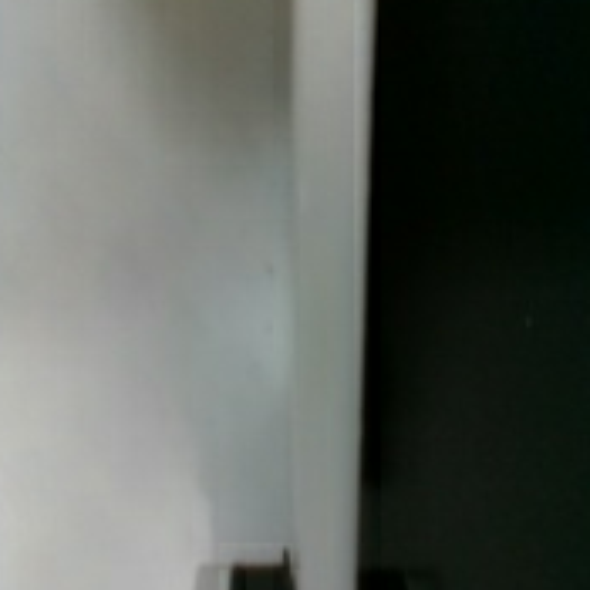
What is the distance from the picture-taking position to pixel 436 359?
0.342ft

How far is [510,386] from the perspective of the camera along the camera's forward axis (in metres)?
0.092

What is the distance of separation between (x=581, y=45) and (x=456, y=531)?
0.059 m

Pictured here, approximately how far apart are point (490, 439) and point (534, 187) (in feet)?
0.094

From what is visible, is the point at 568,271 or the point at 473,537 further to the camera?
the point at 473,537

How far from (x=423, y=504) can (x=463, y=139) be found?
4.3 centimetres

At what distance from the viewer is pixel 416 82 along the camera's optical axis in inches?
3.70

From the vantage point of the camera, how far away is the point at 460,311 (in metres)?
0.100

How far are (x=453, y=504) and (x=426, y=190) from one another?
39 mm

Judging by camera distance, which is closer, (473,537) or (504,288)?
(504,288)

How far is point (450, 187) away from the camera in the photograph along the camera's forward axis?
3.85 inches

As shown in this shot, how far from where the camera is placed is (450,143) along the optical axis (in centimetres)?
9.6

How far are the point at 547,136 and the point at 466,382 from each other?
1.14 inches

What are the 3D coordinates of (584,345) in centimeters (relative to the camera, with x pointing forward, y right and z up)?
(9.1, 4.8, -0.5)

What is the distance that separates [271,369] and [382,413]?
0.023 meters

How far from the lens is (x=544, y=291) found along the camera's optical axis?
0.089 m

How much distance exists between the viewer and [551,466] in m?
0.096

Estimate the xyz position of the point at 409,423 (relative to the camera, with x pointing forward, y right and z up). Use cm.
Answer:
(10.7, 2.3, -1.5)

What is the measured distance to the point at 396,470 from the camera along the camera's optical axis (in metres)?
0.109

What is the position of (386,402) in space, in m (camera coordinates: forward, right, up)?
(0.106, 0.018, -0.012)
